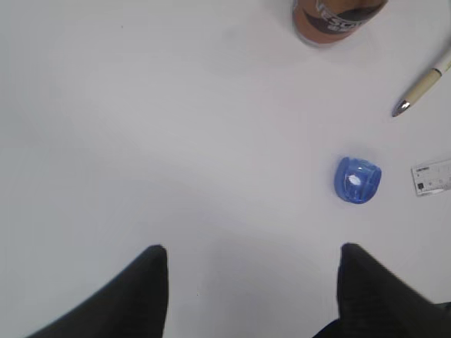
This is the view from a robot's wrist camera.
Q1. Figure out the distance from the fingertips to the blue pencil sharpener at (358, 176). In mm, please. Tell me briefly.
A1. 241 millimeters from the fingertips.

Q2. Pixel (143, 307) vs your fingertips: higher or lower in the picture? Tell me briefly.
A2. In the picture, pixel (143, 307) appears lower than the fingertips.

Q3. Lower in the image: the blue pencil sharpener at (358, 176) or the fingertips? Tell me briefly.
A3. In the image, the fingertips appear lower than the blue pencil sharpener at (358, 176).

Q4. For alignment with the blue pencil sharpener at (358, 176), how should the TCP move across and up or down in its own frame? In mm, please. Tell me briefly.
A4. It's 96 millimeters right and 53 millimeters down.

